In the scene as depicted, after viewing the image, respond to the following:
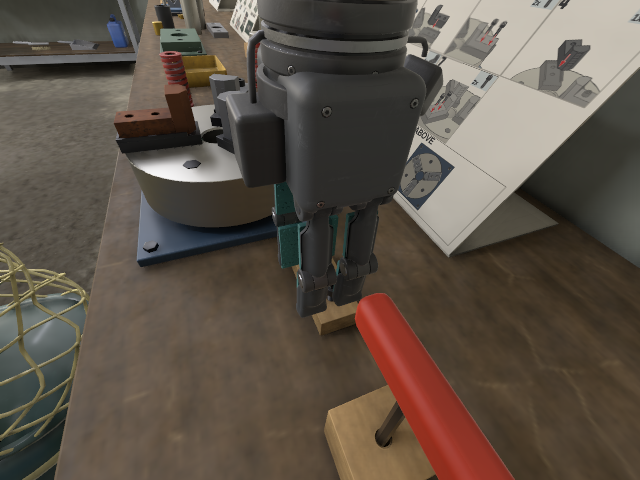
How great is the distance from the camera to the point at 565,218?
41.8 centimetres

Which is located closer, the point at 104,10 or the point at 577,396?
the point at 577,396

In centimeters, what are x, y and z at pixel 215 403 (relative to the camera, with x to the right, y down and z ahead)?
(-8.1, 12.6, 22.3)

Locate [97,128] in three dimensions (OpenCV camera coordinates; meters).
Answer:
(-1.760, -0.882, 2.277)

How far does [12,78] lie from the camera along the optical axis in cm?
298.4

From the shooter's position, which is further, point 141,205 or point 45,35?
point 45,35

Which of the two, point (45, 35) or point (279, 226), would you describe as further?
point (45, 35)

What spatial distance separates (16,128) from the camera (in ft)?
7.252

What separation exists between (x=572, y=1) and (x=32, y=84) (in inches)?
168.78

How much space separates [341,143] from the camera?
0.116 metres

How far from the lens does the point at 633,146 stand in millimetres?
334

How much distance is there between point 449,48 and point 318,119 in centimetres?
39.6

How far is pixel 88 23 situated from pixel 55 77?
0.729 m

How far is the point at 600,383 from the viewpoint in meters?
0.248

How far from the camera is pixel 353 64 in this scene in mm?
105

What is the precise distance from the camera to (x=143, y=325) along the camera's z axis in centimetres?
26.5

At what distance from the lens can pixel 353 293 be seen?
0.693ft

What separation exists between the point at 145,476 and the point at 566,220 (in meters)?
0.548

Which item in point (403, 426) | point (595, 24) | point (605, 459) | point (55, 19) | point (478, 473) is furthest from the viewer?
point (55, 19)

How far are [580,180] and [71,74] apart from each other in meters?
4.498

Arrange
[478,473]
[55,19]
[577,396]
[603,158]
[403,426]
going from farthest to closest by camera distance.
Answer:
1. [55,19]
2. [603,158]
3. [577,396]
4. [403,426]
5. [478,473]

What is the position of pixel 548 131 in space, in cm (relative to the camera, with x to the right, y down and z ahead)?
(22.5, -10.7, 28.3)

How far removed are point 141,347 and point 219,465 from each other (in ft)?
0.391
